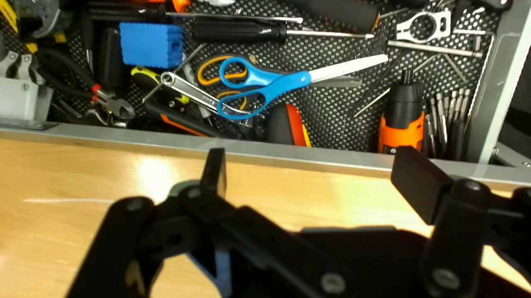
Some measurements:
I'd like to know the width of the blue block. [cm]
5.0 cm
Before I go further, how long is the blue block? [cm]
7.2 cm
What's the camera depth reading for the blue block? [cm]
36.3 cm
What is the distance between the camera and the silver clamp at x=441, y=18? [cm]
33.8 cm
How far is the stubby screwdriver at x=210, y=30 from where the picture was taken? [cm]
37.1 cm
